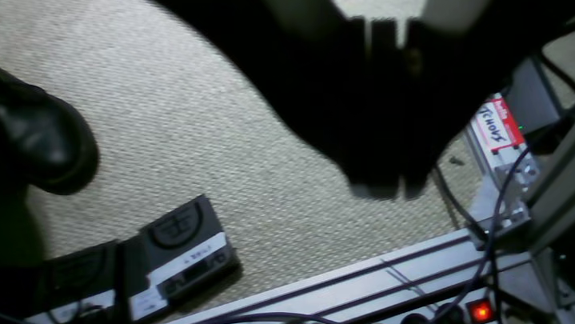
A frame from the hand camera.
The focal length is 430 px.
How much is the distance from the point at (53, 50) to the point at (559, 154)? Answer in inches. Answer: 30.7 in
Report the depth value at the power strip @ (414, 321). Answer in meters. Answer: 0.483 m
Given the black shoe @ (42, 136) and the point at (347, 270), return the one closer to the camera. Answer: The point at (347, 270)
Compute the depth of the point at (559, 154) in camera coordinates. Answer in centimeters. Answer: 34.5 cm
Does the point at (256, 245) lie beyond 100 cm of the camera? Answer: No
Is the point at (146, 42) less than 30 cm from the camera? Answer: No
